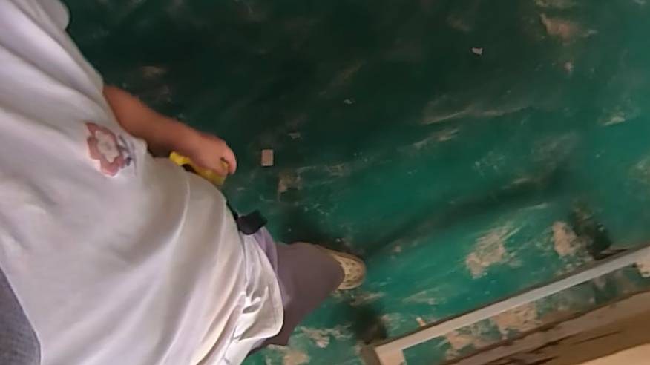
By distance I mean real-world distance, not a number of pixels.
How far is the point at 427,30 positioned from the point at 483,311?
40.89 inches

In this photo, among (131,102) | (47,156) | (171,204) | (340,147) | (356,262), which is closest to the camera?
(47,156)

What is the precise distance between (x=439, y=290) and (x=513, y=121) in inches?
27.25

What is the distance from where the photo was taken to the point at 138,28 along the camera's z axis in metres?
1.620

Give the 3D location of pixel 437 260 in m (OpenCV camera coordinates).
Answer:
(0.400, 0.276, 1.505)

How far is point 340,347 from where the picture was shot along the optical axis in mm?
1452

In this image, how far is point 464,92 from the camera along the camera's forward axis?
1614mm

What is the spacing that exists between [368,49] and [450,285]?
36.52 inches

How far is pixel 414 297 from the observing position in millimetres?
1482

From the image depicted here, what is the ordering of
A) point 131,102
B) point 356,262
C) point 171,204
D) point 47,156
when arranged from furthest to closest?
point 356,262 > point 131,102 > point 171,204 > point 47,156

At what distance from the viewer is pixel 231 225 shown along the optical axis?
0.557 metres

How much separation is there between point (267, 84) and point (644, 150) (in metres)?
1.435

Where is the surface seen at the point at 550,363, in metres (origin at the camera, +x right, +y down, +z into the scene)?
(0.315, 0.254, 0.593)

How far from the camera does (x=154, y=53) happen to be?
161.8cm

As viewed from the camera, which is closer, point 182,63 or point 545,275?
point 545,275

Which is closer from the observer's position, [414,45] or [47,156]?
[47,156]

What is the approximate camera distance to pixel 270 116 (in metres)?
1.623

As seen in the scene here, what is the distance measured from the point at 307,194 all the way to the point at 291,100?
37.3 centimetres

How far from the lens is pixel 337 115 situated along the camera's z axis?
1608mm

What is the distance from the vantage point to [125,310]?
300 millimetres

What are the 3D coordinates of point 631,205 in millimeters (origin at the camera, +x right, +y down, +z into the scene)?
(1109, 85, 1533)

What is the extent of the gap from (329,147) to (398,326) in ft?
2.245
